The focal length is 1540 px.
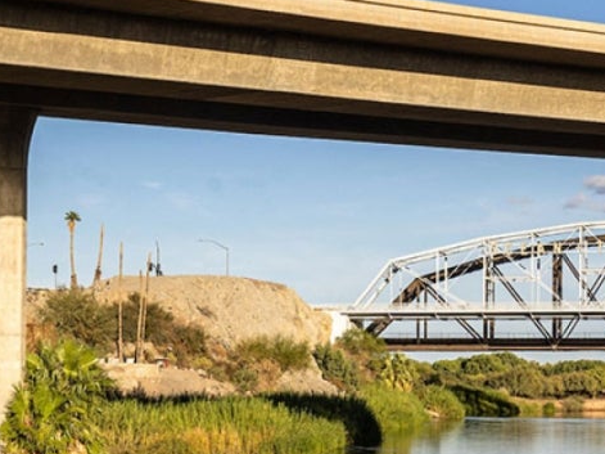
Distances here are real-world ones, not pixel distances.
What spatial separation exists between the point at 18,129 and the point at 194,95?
5.54 metres

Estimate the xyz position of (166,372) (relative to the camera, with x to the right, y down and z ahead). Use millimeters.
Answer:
(-5630, 6032, 64356)

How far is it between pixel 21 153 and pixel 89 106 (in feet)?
7.18

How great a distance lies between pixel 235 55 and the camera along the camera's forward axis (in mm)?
33182

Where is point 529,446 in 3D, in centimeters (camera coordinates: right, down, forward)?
(884, 856, 5925)

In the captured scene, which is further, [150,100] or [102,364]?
[102,364]

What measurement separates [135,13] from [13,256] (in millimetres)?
8397

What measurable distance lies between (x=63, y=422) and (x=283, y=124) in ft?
29.7

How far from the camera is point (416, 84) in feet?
114

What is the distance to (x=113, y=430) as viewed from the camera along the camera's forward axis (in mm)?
44394

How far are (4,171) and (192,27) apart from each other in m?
7.38

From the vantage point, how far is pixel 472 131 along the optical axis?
39.5 metres

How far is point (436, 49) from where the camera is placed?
34.8 metres

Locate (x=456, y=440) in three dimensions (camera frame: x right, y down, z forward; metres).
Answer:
(6.39, 8.86, 63.37)

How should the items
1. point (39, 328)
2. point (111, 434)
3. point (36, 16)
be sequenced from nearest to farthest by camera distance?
point (36, 16) → point (111, 434) → point (39, 328)

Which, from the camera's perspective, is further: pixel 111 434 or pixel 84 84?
pixel 111 434

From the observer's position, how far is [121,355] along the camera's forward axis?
76.3 meters

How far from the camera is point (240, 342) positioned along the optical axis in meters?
78.6

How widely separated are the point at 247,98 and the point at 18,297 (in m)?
8.01

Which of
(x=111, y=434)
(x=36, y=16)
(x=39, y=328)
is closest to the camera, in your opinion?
(x=36, y=16)

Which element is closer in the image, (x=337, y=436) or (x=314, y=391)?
(x=337, y=436)

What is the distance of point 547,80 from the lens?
35940 millimetres

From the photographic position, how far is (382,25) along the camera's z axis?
3297 centimetres
